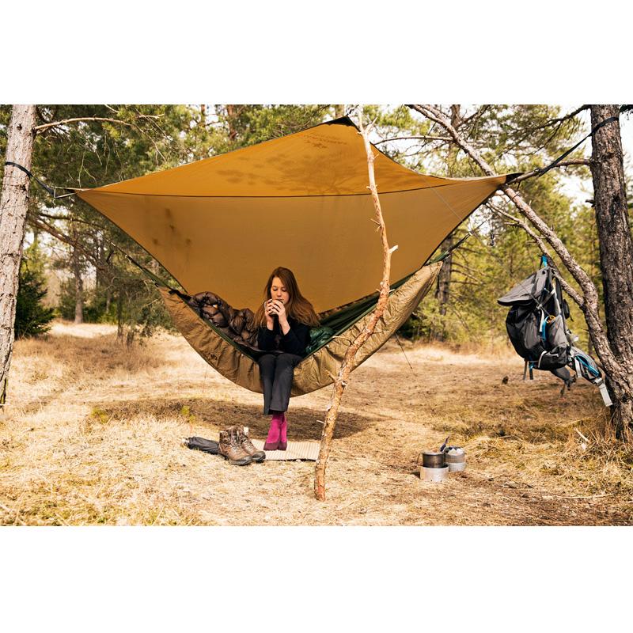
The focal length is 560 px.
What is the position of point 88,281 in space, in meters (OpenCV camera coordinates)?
(-4.24, -0.65, 10.42)

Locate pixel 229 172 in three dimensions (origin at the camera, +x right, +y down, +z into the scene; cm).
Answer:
(-47, -77, 303)

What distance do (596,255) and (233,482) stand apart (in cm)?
562

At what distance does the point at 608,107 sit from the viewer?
2650mm

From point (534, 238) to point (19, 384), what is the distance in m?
3.81

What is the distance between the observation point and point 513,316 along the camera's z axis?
2.54 metres

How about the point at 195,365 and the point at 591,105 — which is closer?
the point at 591,105

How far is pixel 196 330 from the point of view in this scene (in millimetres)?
3123

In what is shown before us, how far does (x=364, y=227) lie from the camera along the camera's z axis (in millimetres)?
3611

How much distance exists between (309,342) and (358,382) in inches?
114

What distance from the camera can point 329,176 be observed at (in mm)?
3188

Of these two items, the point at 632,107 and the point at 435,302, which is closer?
the point at 632,107

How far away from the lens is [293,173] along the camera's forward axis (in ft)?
10.3

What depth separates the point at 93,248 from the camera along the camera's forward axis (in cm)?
529

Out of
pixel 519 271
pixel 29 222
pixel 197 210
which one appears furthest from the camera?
pixel 519 271

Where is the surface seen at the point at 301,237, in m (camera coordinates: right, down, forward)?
(-0.10, -0.52, 3.72)

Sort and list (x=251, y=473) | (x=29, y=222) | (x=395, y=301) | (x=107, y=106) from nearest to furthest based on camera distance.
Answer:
(x=251, y=473)
(x=395, y=301)
(x=107, y=106)
(x=29, y=222)

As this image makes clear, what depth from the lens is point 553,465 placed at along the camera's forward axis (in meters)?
2.50

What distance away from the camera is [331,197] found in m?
3.52

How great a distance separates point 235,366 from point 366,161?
1.31 meters

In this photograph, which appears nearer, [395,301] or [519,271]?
[395,301]

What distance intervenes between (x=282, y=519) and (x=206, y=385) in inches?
121

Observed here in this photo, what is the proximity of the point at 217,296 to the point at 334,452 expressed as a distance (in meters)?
1.20
